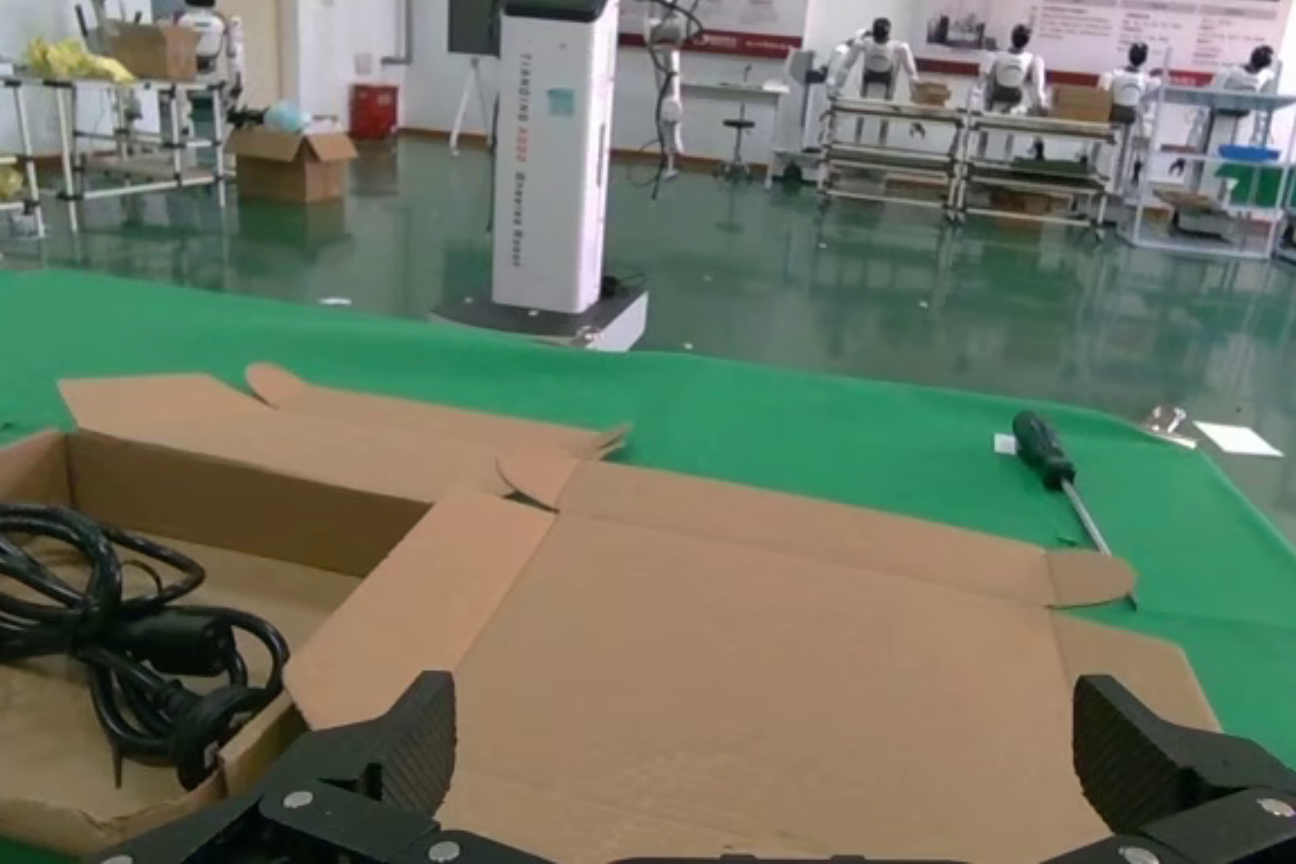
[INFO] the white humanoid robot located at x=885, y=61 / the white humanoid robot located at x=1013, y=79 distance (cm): 92.3
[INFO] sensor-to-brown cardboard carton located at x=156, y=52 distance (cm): 444.1
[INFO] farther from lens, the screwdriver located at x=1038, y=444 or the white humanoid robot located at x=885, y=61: white humanoid robot
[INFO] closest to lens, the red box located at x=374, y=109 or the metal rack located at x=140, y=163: metal rack
